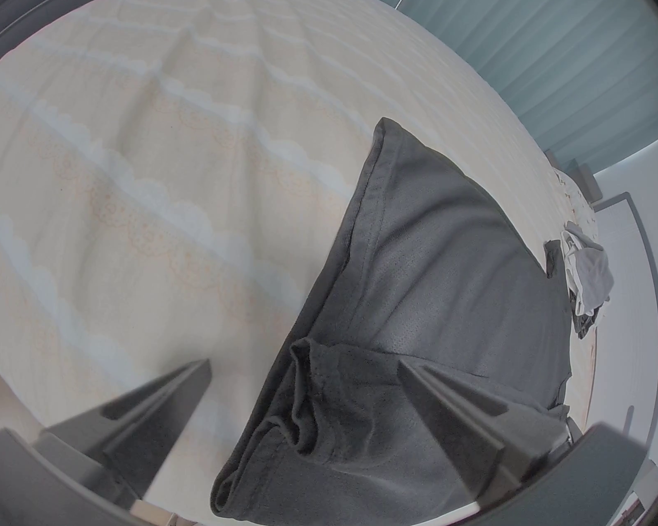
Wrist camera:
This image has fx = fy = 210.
Report the depth value at point (x=310, y=287). A rough figure will do.
112 mm
Is the distance from the camera to point (x=124, y=360) smaller than the distance from the camera to point (x=368, y=309)?
yes
Give the depth of point (x=258, y=361) relative to the camera. A rough figure will do.
92 mm
